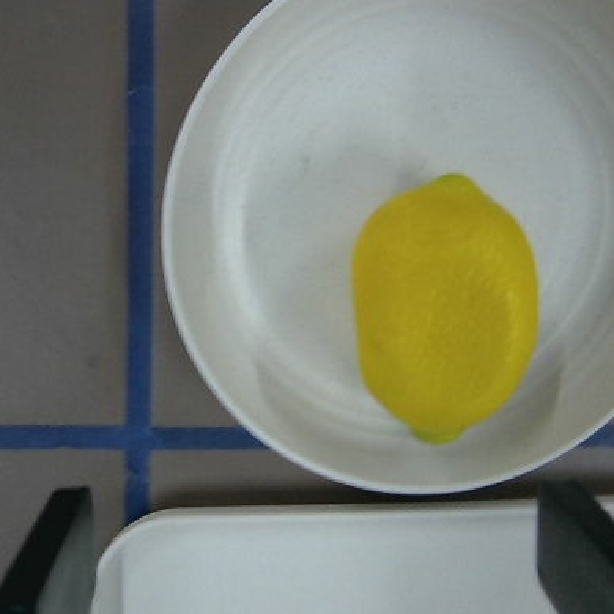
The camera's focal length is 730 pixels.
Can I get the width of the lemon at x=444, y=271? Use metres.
0.061m.
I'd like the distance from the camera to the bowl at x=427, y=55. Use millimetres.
268mm.
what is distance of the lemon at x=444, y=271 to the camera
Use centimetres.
24.2cm.
